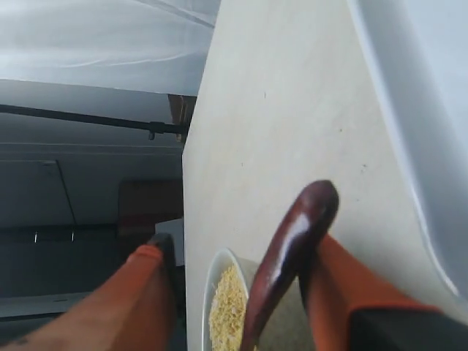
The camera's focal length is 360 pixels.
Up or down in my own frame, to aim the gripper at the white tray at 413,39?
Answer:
up
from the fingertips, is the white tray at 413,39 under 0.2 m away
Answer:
yes
